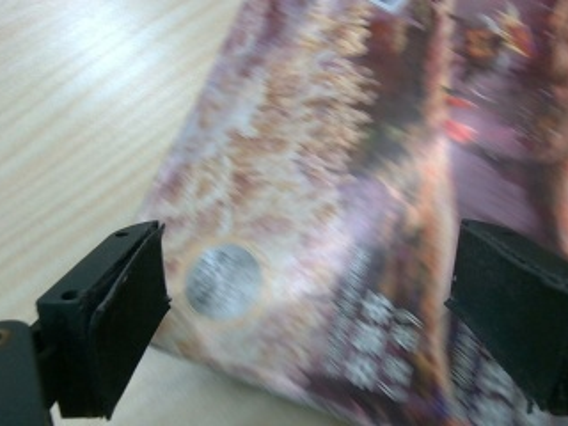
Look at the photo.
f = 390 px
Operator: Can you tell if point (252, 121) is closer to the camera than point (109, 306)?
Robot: No
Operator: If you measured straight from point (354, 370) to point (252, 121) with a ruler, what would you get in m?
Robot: About 0.097 m
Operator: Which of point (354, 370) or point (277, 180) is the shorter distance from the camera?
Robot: Point (354, 370)
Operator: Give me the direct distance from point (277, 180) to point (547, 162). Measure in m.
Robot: About 0.089 m
